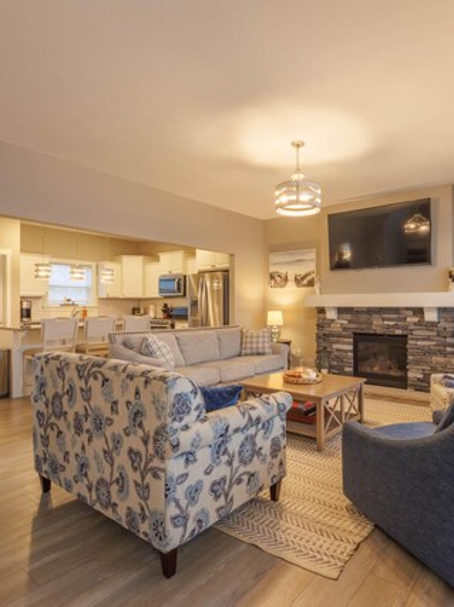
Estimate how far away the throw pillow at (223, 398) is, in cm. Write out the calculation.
Edges: (201, 393), (241, 390)
True span ≈ 22.1 cm
Span in pixels = √((241 - 201)² + (393 - 390)²) = 40 px
Focal length ≈ 400 px
Distance from the camera = focal length · true span / span in pixels = 400 · 22.1 / 40 = 221.0 cm
